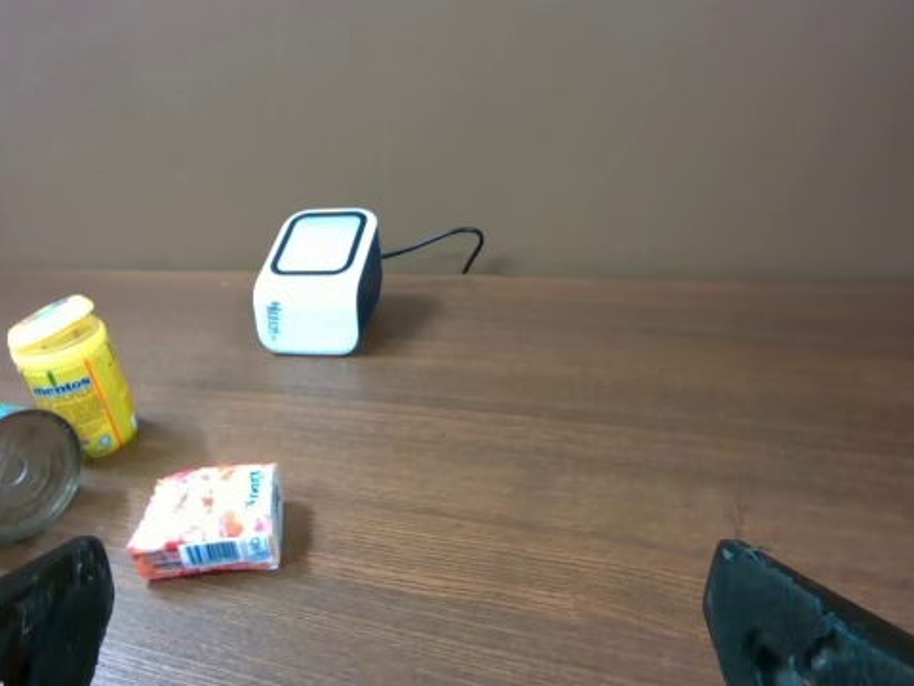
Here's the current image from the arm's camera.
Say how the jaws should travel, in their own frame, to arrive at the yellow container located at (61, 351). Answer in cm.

Go 21.7 centimetres left, 9.3 centimetres down and 27.1 centimetres forward.

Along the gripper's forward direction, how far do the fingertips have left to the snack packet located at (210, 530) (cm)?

Approx. 16.9 centimetres.

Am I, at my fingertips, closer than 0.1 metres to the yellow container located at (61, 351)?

no

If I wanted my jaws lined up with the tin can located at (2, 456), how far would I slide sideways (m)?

Estimate: 0.225 metres left.

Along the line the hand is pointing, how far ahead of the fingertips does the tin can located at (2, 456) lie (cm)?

Around 20.7 centimetres to go.

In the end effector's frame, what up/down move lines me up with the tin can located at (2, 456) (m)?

The up/down move of the end effector in its own frame that lines it up with the tin can located at (2, 456) is 0.126 metres down.

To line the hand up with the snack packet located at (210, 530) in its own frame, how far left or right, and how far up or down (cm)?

To line the gripper up with the snack packet located at (210, 530) in its own frame, it should move 10.1 centimetres left and 14.4 centimetres down.

